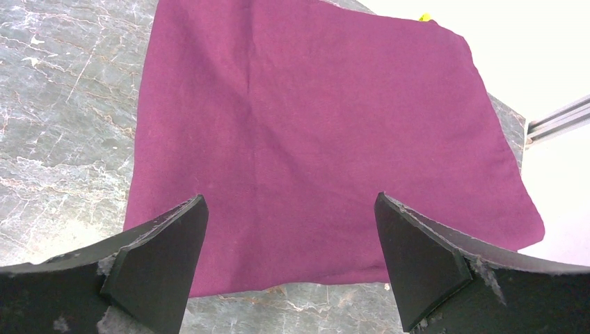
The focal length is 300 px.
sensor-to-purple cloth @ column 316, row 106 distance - 30.9cm
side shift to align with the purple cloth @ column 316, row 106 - 2.5cm right
